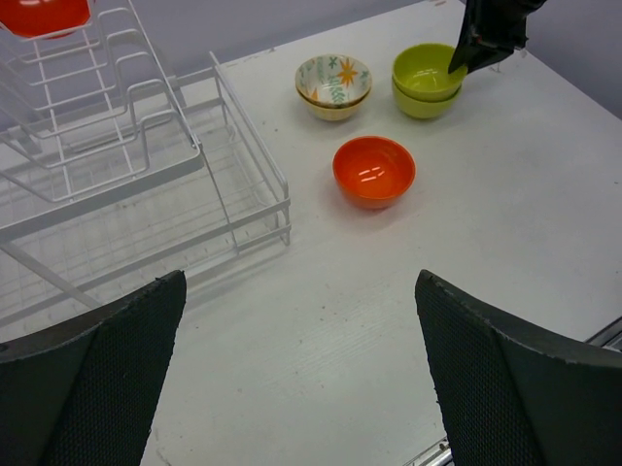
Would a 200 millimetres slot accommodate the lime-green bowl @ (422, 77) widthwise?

Yep

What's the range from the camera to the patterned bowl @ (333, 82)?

638 millimetres

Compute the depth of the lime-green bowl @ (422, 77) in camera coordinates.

634 millimetres

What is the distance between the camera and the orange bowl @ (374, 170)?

548 millimetres

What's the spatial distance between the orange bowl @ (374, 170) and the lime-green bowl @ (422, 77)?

215 millimetres

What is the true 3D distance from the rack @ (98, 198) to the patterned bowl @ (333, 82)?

478 millimetres

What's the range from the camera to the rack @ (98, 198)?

262 millimetres

